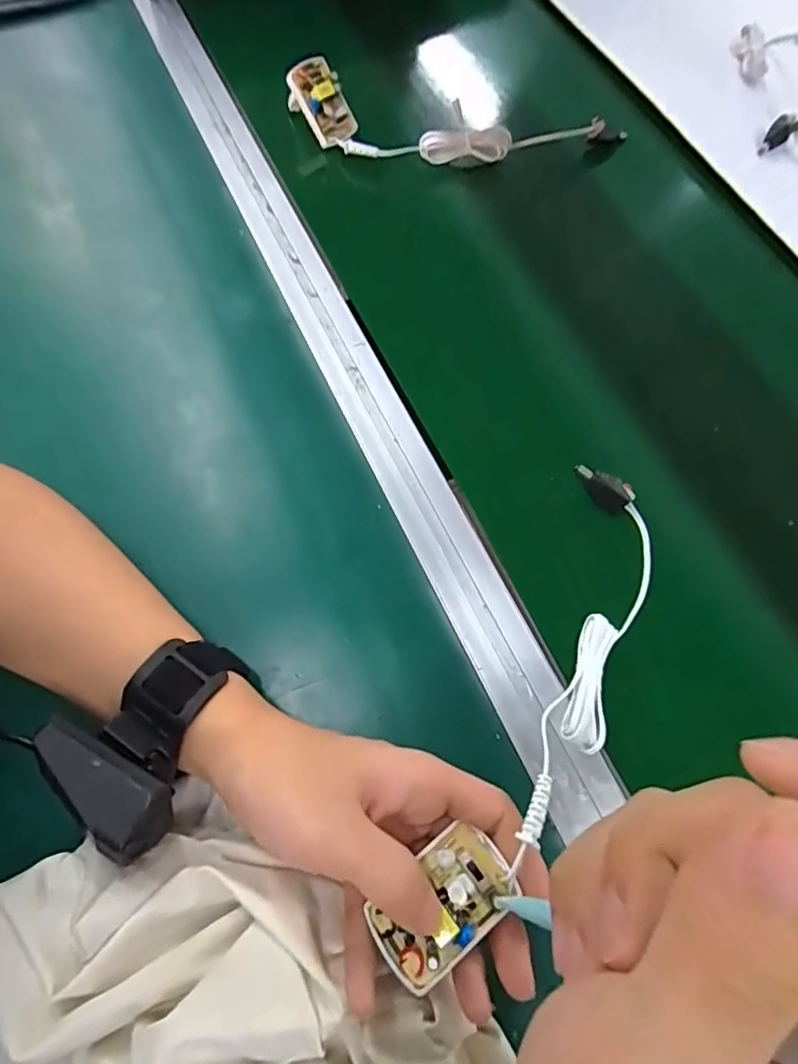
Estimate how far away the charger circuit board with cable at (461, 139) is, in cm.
47.8
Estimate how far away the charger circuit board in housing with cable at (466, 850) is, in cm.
28.6
